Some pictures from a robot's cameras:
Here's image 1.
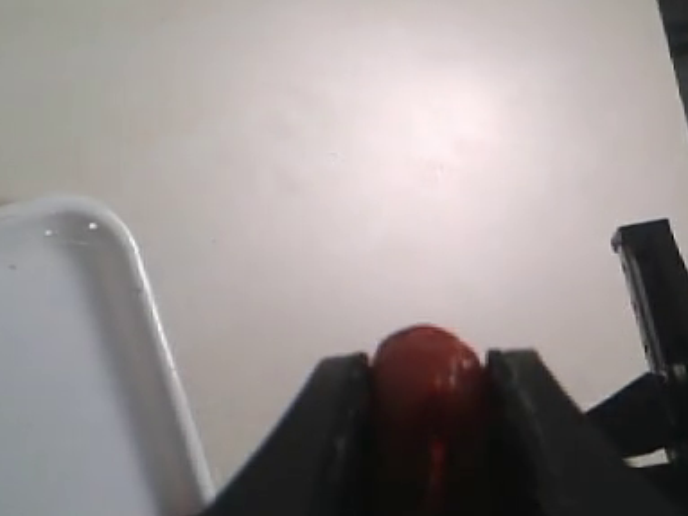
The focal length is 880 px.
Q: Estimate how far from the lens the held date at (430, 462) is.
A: 10.5 cm
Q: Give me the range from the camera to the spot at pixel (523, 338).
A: 56.6 cm
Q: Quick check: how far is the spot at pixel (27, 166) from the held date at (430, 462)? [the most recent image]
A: 26.0 cm
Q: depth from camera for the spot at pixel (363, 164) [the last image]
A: 46.5 cm
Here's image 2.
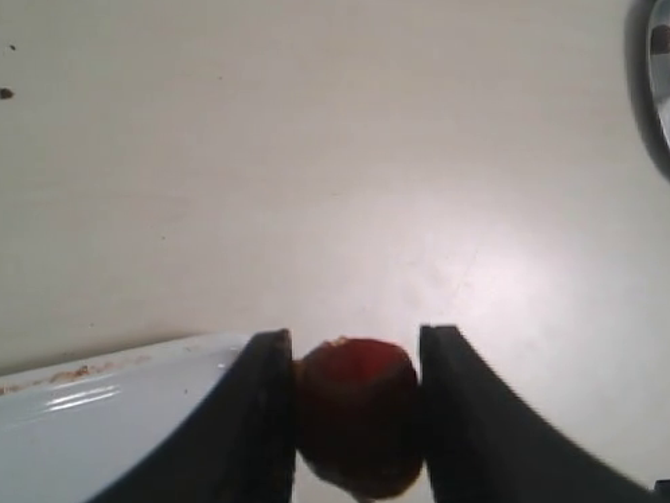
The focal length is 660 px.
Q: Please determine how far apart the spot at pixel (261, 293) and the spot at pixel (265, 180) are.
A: 5.3 cm
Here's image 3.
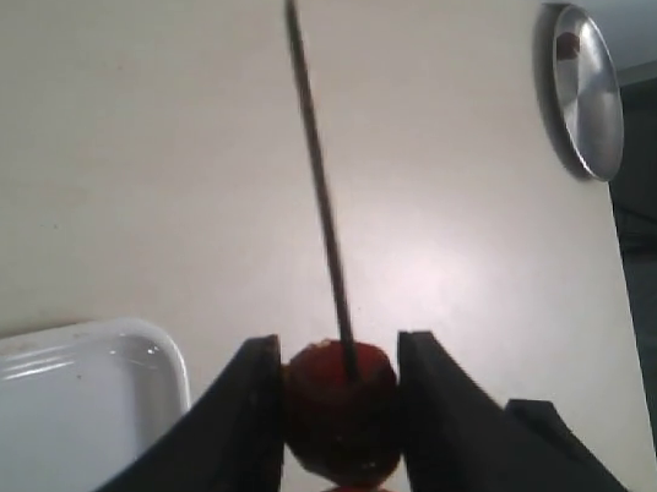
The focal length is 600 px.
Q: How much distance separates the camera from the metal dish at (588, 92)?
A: 73.7 cm
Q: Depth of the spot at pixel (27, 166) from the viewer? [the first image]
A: 32.7 cm
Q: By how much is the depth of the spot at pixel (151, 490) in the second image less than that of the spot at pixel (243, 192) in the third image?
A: 24.7 cm
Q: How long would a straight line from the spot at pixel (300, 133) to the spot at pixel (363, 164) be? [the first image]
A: 4.7 cm
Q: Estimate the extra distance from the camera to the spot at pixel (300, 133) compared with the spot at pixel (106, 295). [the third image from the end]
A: 9.1 cm
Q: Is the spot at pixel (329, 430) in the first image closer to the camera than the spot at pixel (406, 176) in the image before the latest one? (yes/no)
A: Yes
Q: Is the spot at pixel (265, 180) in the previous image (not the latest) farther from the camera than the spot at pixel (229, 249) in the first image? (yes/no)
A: No
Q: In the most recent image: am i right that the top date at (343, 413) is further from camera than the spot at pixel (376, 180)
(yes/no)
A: No
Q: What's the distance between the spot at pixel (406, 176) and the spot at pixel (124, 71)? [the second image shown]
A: 17.7 cm
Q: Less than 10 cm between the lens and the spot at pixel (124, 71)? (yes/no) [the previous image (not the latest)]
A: No
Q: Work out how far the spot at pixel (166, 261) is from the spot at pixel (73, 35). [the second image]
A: 9.5 cm
